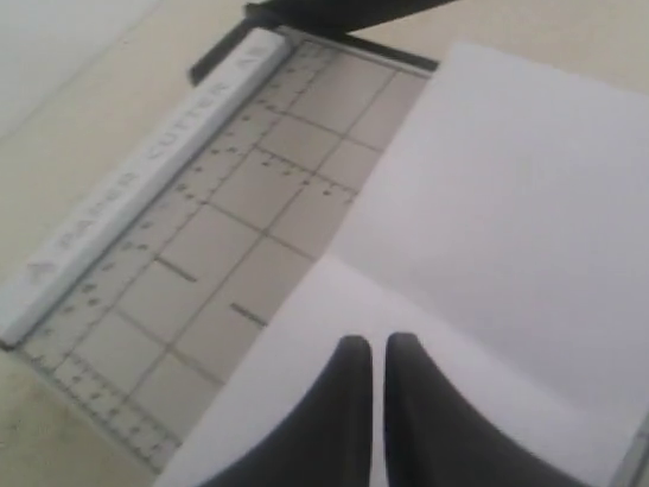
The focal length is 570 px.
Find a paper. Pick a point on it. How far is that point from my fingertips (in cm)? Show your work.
Where the fingertips would meet: pixel (369, 378), depth: about 12.1 cm
Paper: pixel (523, 229), depth: about 18.2 cm
Ahead = object depth - fingertip depth = 18.2 - 12.1 = 6.1 cm
Right of the fingertips: about 4.9 cm
Down from the fingertips: about -3.3 cm
Straight-line distance = sqrt(ahead^2 + right^2 + down^2) = sqrt(6.1^2 + 4.9^2 + (-3.3)^2) = 8.5 cm
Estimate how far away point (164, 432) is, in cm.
17.1
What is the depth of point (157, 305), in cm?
19.5
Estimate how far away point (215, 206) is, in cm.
21.3
